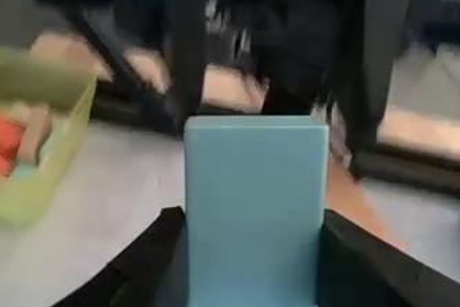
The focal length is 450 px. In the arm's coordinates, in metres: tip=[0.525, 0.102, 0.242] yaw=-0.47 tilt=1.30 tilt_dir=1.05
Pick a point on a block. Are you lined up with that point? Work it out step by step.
Block: at (256, 199)
Spot straight below the gripper: (244, 235)
Offset right in the picture ≈ -0.001 m
Offset up in the picture ≈ -0.004 m
Picture right, in the arm's axes = (cos(yaw), sin(yaw)) = (cos(-0.47), sin(-0.47)) = (0.892, -0.453)
Picture up, in the arm's axes = (-sin(yaw), cos(yaw)) = (0.453, 0.892)
Move = offset right × picture right + offset up × picture up = -0.001 × (0.892, -0.453) + (-0.004) × (0.453, 0.892) = (-0.003, -0.003) m
Goal = tip + move = (0.525, 0.102) + (-0.003, -0.003) = (0.522, 0.099) m
Distance to move = √((-0.003)² + (-0.003)²) = 0.004 m
Lined up (within 0.02 m)? 0.004 < 0.02, so yes
